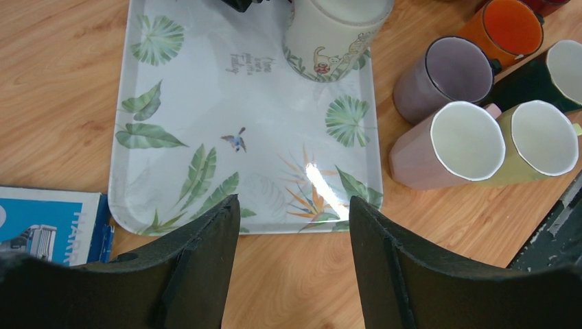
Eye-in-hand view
Prompt: When packing items in order from the camera's right side to its left side, would the gripper be packed before the dark green mug?
a: yes
b: no
Response: b: no

Prompt: In the camera image, if the gripper moves a little to the right, is it moving away from or toward the dark green mug?
a: away from
b: toward
Response: b: toward

